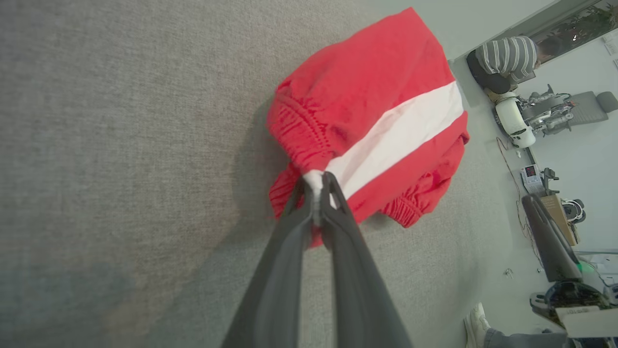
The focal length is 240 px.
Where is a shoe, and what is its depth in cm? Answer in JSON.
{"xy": [477, 325], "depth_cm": 83.4}
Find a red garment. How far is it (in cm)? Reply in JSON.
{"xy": [368, 116], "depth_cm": 12.9}
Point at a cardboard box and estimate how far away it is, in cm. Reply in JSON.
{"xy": [550, 201], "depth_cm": 210.1}
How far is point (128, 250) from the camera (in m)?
0.090
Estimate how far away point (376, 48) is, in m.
0.141
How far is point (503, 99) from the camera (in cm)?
231.3
